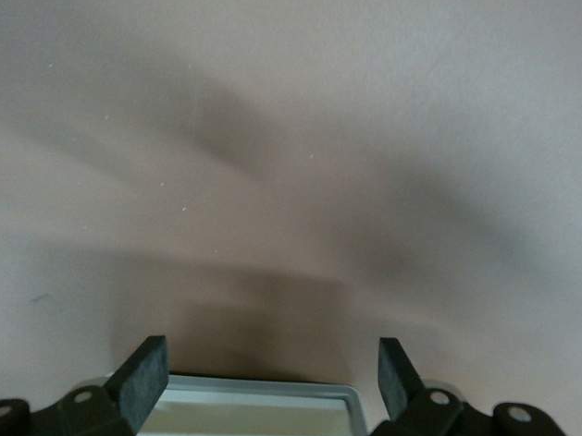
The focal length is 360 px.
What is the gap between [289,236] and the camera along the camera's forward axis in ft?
1.005

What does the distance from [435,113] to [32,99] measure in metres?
0.277

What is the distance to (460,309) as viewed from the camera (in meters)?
0.361

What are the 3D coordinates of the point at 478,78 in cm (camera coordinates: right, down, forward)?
(12.9, -9.6, 24.4)

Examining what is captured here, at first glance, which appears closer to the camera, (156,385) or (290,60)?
(156,385)

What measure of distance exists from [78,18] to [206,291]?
22.8 centimetres

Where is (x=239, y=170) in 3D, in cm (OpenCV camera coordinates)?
(-3.9, -3.6, 27.3)

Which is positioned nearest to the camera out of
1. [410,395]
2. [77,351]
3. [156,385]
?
[410,395]

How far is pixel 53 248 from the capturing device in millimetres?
304

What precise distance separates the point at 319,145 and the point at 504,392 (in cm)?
40.8

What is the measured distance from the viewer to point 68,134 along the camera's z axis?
254 mm

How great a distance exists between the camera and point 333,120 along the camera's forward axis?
256mm

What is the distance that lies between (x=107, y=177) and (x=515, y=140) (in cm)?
31.0

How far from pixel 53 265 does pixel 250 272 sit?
0.172m

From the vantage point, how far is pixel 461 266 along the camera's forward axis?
331mm

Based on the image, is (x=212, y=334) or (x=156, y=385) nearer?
(x=156, y=385)

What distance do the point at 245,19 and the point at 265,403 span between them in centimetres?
36.7

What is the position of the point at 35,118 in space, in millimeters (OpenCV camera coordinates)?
(-176, -68, 247)

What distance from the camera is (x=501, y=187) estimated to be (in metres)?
0.289

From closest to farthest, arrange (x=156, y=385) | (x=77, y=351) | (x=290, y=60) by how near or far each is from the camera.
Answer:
(x=156, y=385)
(x=290, y=60)
(x=77, y=351)

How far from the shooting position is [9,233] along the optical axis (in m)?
0.295

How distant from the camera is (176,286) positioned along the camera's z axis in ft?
1.086

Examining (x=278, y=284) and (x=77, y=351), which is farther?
(x=77, y=351)
